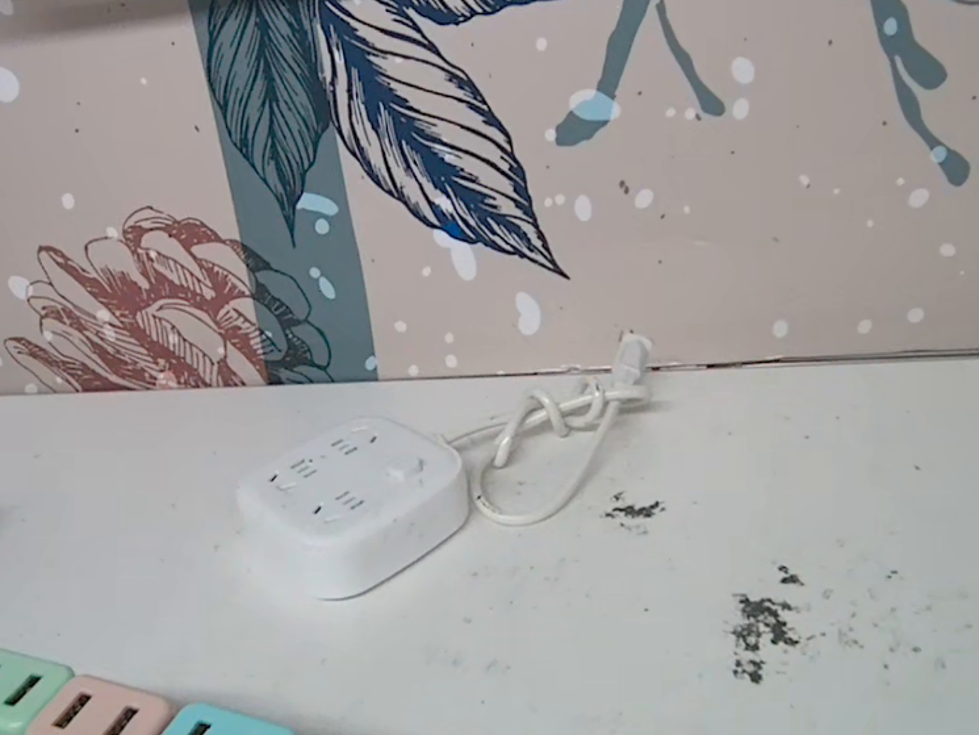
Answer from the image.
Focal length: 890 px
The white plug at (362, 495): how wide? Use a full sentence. Measured across, the white plug at (362, 495) comes to 100 millimetres.
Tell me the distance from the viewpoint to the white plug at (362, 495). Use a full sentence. Relative to the camera, the white plug at (362, 495) sits at a depth of 422 millimetres.
